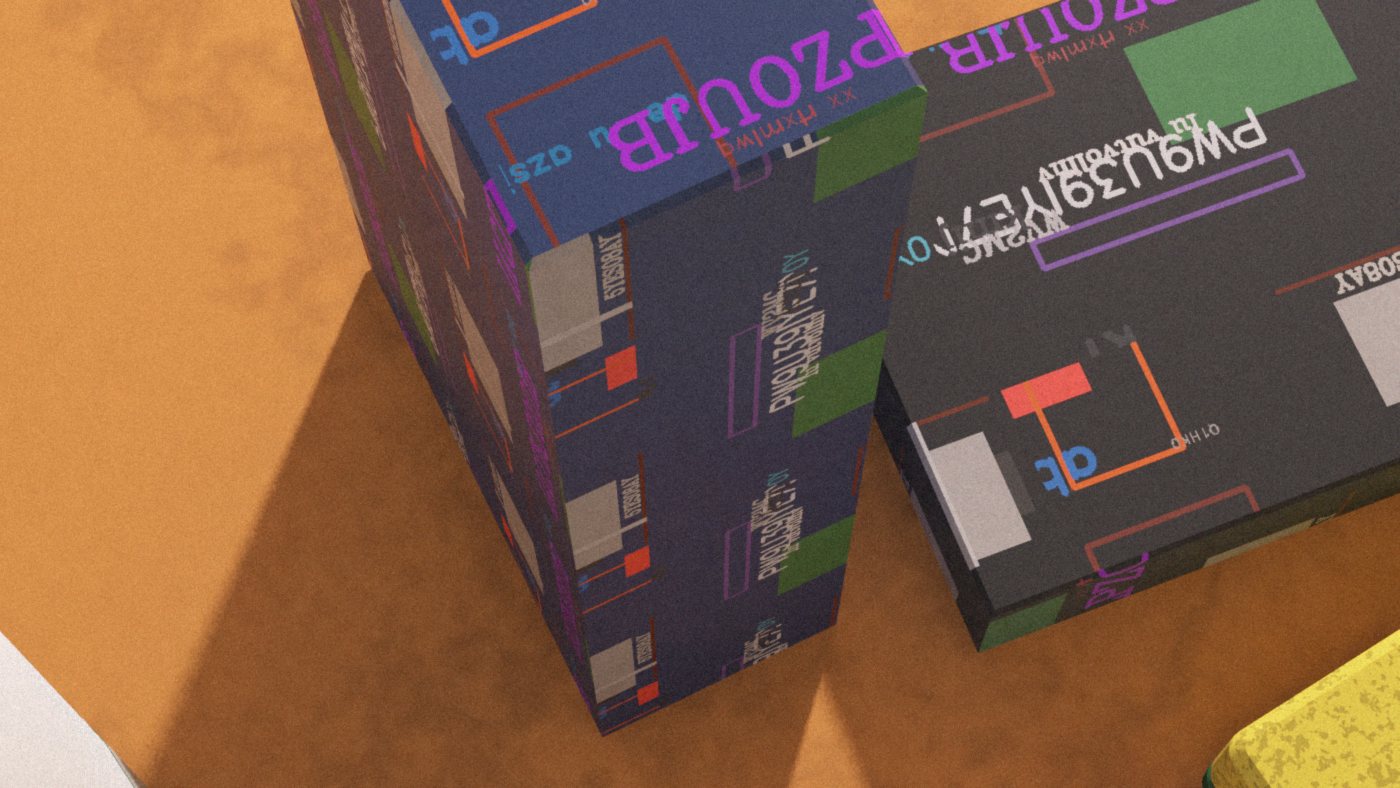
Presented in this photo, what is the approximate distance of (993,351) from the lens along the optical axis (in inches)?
15.28

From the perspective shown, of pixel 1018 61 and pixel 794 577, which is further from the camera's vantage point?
pixel 1018 61

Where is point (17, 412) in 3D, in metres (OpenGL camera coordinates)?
(-0.109, -0.003, -0.407)

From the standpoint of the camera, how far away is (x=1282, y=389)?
386 millimetres

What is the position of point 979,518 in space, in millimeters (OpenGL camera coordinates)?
(41, -18, -378)

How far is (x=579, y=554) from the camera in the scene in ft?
0.99

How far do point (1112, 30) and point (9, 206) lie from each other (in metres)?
0.18

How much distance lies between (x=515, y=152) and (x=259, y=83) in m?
0.21

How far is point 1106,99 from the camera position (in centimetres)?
40.4

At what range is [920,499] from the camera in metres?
0.39

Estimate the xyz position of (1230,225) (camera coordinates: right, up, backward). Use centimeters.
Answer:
(8.2, 2.6, -39.6)

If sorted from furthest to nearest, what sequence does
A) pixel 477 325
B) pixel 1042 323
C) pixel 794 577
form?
pixel 1042 323, pixel 794 577, pixel 477 325

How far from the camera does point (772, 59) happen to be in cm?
23.2

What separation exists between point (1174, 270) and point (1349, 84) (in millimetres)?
44

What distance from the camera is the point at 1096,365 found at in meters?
0.39

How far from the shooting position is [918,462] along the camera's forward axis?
15.16 inches

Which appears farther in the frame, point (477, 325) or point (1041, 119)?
point (1041, 119)

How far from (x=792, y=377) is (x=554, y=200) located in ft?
0.20

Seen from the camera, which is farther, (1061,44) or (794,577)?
(1061,44)

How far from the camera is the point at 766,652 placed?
1.273 ft

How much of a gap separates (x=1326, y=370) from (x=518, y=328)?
0.577ft

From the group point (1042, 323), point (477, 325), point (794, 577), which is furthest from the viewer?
point (1042, 323)

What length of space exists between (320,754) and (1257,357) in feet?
0.51
